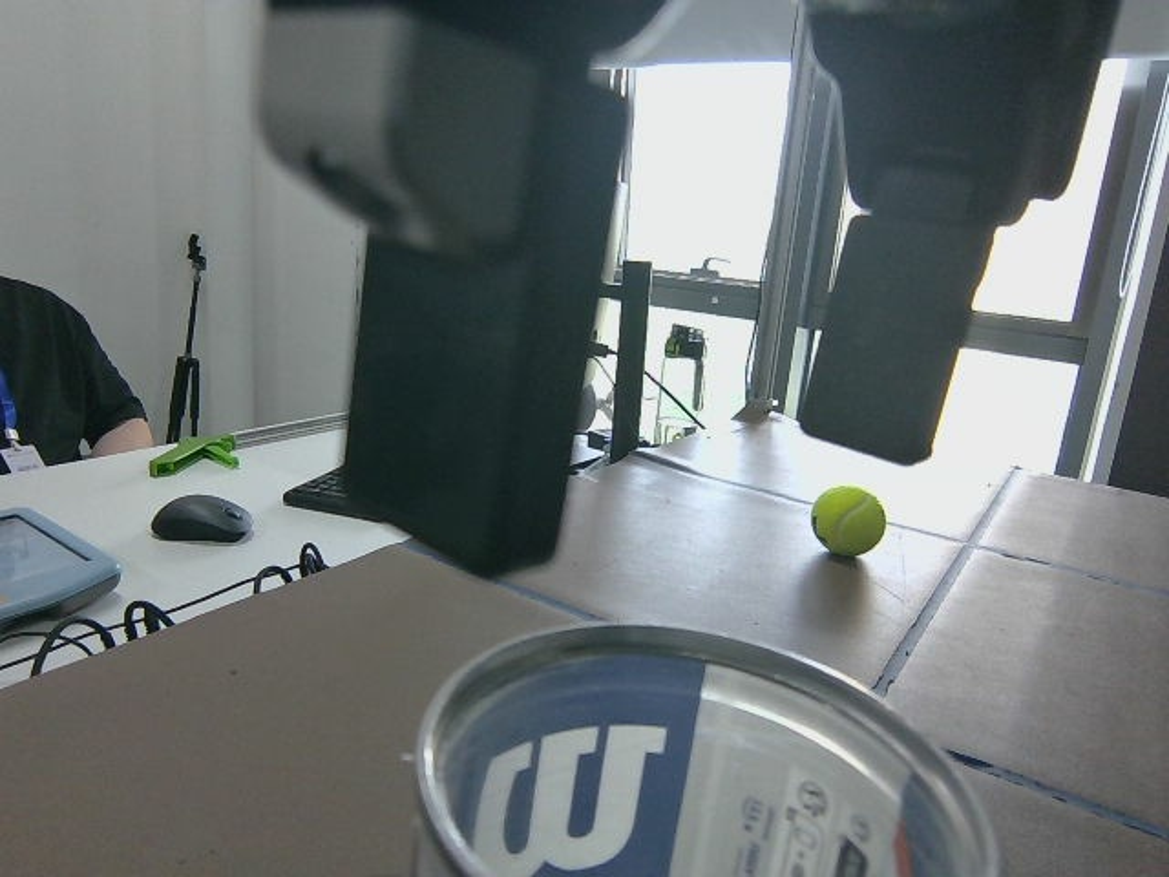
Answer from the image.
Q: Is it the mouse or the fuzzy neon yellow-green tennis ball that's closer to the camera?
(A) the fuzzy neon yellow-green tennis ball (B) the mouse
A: A
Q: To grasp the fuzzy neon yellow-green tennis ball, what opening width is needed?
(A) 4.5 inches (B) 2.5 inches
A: B
